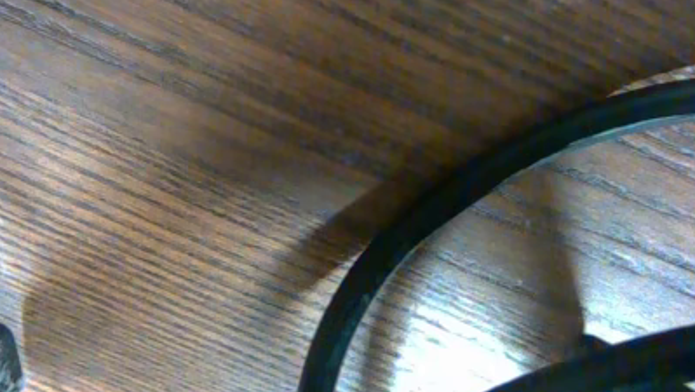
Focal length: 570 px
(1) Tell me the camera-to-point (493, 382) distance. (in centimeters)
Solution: 10.3 cm
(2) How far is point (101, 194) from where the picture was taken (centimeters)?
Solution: 8.7 cm
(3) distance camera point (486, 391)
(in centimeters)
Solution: 10.1 cm
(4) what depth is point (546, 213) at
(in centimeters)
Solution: 9.1 cm
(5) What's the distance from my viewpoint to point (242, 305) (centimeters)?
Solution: 9.6 cm
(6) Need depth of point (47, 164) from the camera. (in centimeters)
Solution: 8.5 cm
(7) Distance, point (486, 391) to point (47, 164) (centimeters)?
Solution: 8.2 cm
